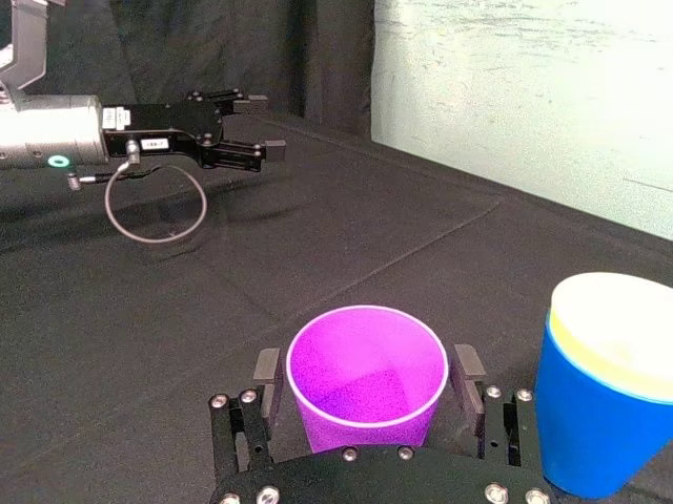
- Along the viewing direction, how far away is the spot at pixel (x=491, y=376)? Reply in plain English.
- Seen from the camera, the spot at pixel (x=491, y=376) lies at a depth of 259 mm.
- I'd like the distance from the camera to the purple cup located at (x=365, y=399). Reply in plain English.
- The depth of the purple cup located at (x=365, y=399) is 215 mm.
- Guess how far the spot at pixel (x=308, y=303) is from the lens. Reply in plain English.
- In camera coordinates, the spot at pixel (x=308, y=303) has a depth of 321 mm.
